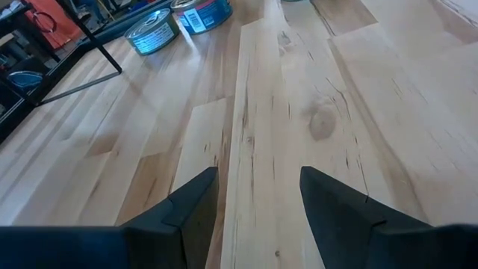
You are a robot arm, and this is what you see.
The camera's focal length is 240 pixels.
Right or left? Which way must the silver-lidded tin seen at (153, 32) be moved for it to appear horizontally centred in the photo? Right.
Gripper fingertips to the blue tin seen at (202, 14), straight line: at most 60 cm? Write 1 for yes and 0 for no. 1
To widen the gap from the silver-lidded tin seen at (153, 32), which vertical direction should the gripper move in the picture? Down.
